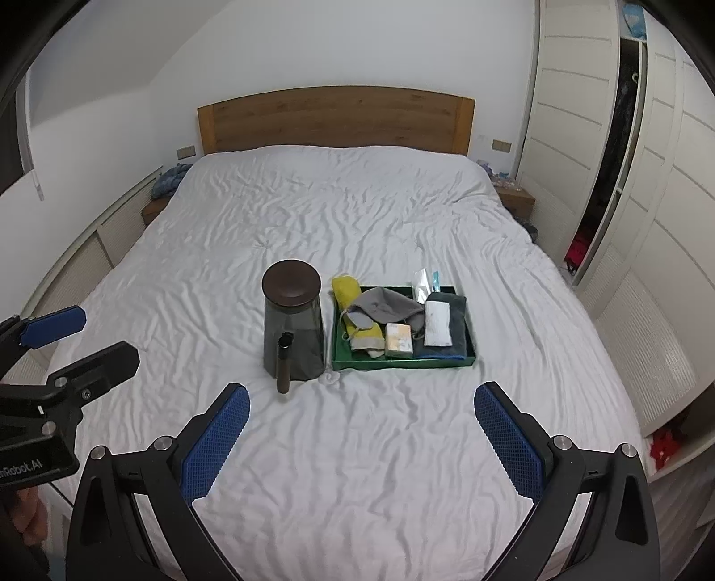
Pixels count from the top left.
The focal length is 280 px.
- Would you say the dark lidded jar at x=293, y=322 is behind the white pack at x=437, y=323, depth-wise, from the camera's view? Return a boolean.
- False
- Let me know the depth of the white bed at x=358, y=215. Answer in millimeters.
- 1042 mm.
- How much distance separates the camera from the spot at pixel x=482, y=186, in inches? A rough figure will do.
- 50 in.
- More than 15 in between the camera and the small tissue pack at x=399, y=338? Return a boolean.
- True
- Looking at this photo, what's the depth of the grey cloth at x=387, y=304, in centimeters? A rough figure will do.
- 66 cm.
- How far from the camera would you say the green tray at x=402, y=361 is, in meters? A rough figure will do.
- 0.55 m.
